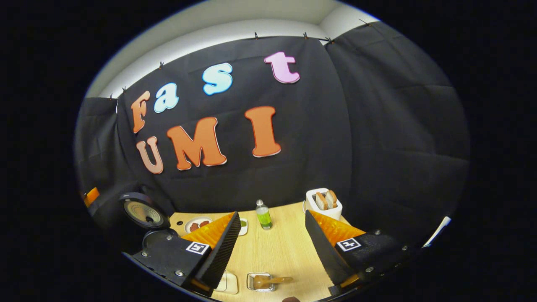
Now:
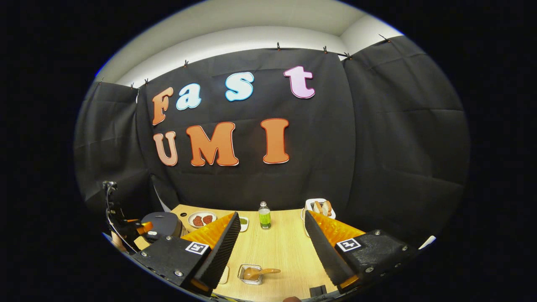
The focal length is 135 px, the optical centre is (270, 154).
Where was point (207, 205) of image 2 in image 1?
[202, 210]
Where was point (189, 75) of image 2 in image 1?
[165, 75]
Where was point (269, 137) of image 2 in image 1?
[255, 128]
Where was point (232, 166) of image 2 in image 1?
[220, 165]
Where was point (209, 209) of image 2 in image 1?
[205, 213]
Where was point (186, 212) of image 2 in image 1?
[182, 220]
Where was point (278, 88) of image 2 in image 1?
[260, 75]
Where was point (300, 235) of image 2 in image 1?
[306, 232]
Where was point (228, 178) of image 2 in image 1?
[218, 179]
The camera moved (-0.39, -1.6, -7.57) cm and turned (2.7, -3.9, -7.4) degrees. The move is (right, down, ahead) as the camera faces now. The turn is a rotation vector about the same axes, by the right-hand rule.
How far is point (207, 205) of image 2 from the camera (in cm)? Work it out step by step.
In image 1: (202, 210)
Lens distortion: too large to triangulate
Estimated depth ≈ 93.8 cm
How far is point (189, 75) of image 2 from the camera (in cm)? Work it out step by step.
In image 1: (165, 75)
Lens distortion: too large to triangulate
Estimated depth ≈ 73.9 cm
